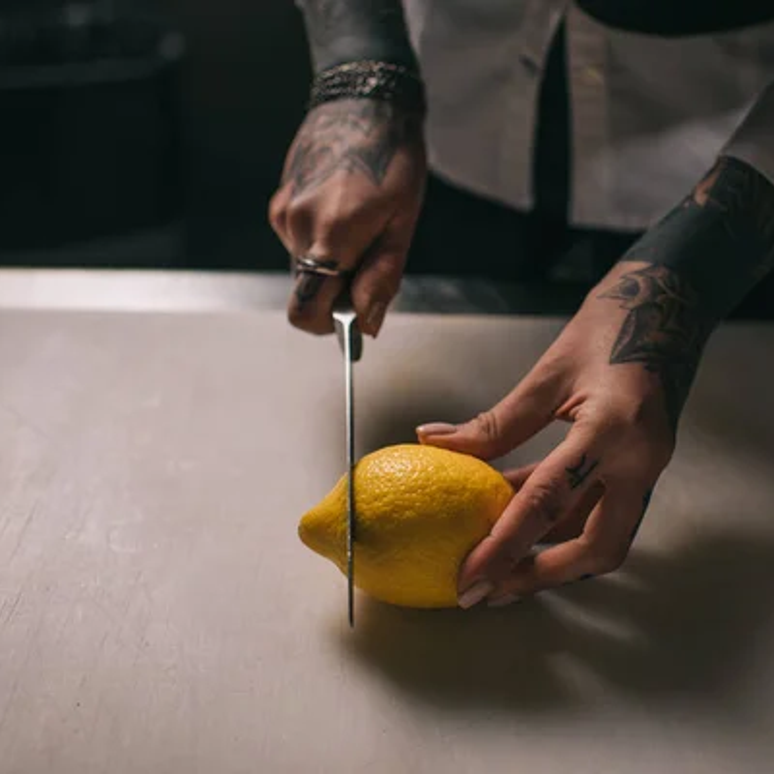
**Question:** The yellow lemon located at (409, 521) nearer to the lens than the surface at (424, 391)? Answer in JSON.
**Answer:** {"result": true}

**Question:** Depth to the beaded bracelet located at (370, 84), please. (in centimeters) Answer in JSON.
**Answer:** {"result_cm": 86}

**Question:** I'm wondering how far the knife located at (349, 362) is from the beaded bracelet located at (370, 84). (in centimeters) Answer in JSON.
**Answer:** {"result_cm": 17}

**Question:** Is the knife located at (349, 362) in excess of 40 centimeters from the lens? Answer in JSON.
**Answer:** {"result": true}

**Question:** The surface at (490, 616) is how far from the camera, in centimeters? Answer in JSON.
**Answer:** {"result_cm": 74}

